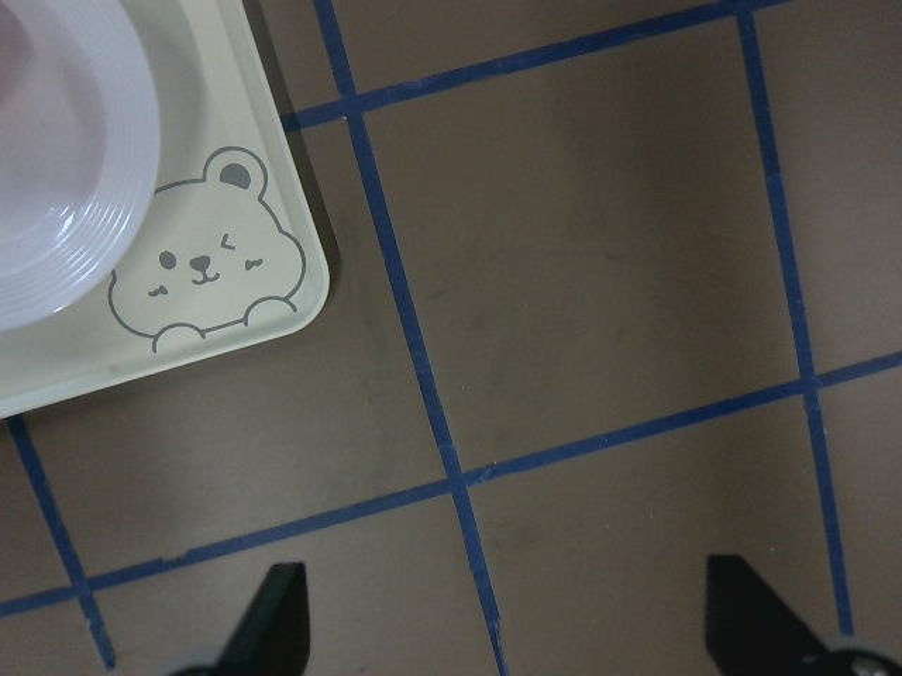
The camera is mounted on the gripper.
Aligning the TCP with the white round plate at (79, 119) requires a shift to the left.
In the wrist camera image, the vertical offset of the white round plate at (79, 119) from the gripper's pointing line is 15.6 cm up.
By my estimate, the white round plate at (79, 119) is 36.1 cm from the camera.
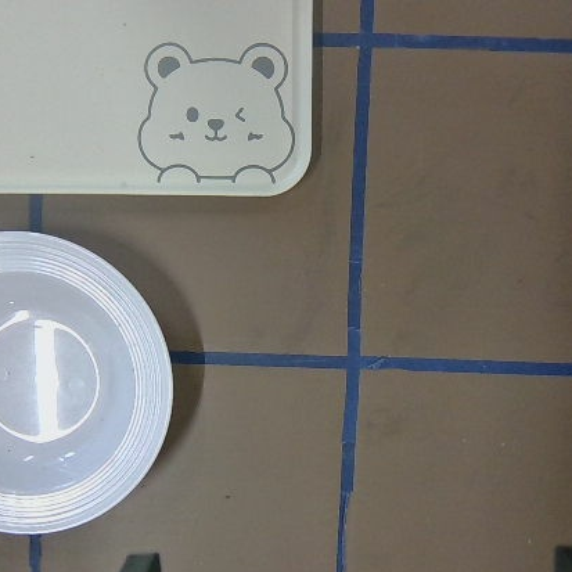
Aligning the TCP with the white round plate at (21, 363) requires a shift to the left.
By my estimate, the white round plate at (21, 363) is 49.2 cm from the camera.
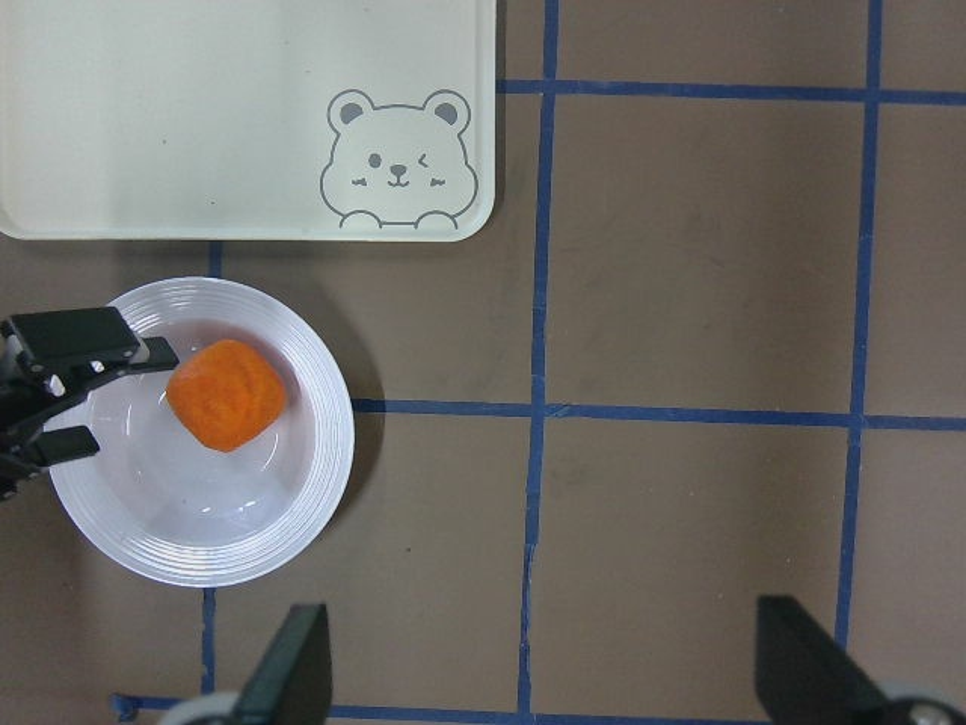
Aligning the TCP with the white round plate at (183, 512) requires a shift to the left.
By my estimate, the white round plate at (183, 512) is 52.1 cm from the camera.
